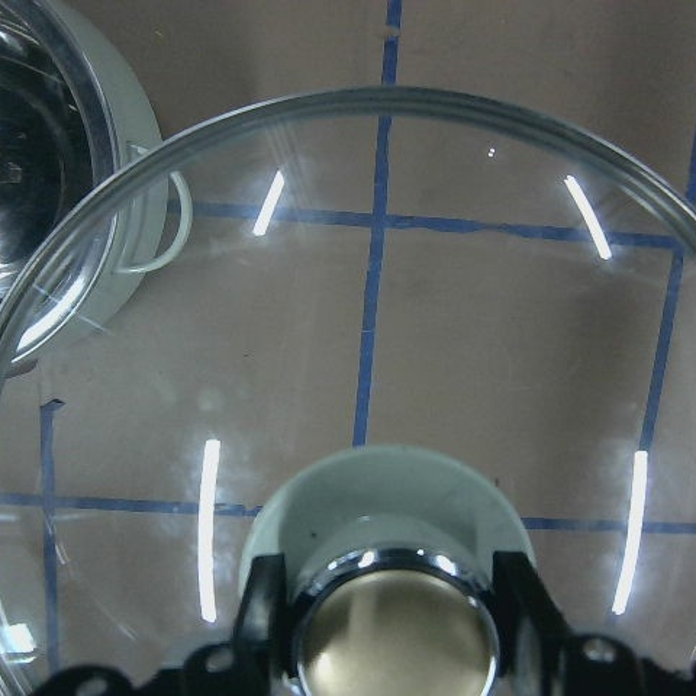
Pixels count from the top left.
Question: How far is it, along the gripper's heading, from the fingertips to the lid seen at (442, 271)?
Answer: About 36.7 cm along the axis.

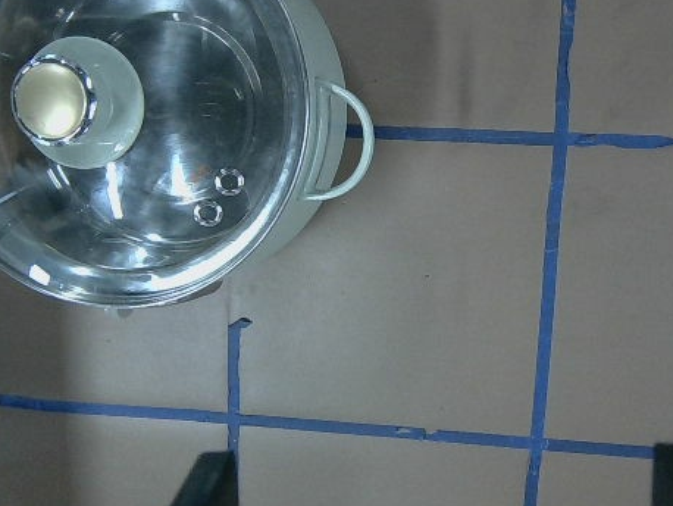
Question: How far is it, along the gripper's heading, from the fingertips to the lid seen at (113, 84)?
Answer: About 21.0 cm along the axis.

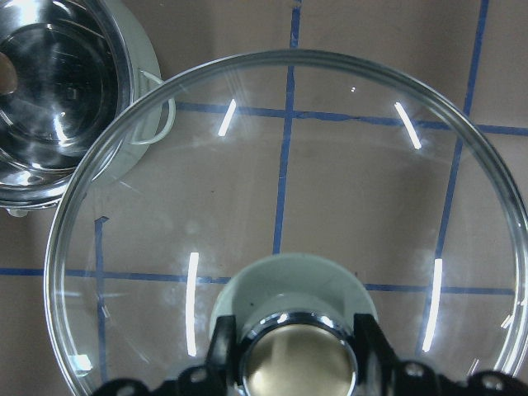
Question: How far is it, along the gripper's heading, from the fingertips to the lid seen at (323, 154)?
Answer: About 36.0 cm along the axis.

